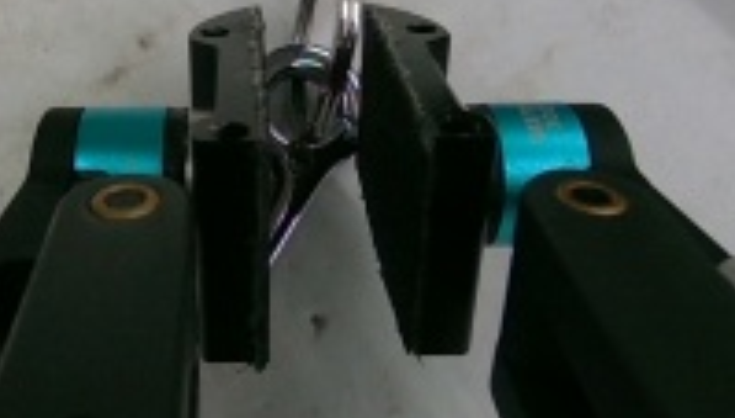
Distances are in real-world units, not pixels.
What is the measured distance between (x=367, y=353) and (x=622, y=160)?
0.134ft

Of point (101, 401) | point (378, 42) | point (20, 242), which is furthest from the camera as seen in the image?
point (378, 42)

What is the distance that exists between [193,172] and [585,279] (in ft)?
0.118

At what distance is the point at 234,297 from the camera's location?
0.082 m

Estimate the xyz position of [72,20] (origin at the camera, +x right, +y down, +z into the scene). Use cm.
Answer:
(-4.4, -2.8, 11.3)

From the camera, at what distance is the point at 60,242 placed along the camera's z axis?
0.065 meters

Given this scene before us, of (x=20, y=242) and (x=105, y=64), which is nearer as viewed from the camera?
(x=20, y=242)

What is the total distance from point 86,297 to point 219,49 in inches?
1.57

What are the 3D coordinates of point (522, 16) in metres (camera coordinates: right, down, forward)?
(0.023, -0.030, 0.125)

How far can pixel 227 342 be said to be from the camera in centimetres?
8.4

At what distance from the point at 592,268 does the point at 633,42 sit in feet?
0.227

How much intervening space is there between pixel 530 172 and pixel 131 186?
0.039m

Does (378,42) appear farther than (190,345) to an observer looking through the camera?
Yes

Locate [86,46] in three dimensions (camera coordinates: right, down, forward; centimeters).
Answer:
(-4.1, -2.4, 11.2)

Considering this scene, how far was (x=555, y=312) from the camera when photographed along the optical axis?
71 mm

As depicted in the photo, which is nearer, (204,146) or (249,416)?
(204,146)

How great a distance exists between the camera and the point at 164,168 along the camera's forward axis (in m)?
0.081

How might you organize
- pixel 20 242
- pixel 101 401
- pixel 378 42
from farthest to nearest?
pixel 378 42 > pixel 20 242 > pixel 101 401

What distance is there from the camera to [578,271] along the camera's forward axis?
6.9 centimetres

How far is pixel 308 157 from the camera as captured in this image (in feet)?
0.337

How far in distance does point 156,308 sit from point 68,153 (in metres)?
0.030

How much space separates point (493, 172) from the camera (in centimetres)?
8.3

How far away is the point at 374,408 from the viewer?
105 millimetres
